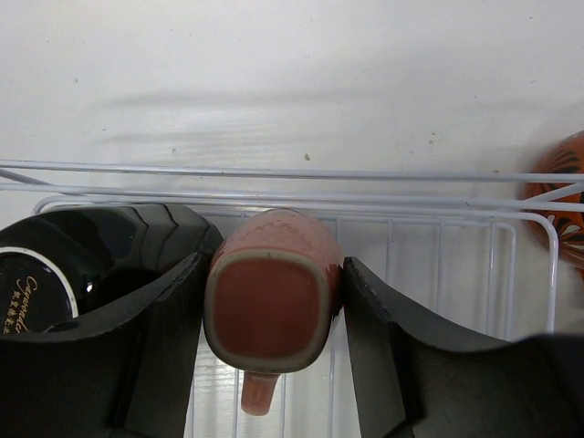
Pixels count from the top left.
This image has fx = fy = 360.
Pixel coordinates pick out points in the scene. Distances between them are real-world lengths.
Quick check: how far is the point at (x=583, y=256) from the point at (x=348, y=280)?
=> 141 mm
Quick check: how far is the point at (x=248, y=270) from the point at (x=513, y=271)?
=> 185 mm
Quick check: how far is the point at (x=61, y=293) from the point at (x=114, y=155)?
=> 164 mm
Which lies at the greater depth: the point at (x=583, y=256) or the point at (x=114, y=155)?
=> the point at (x=114, y=155)
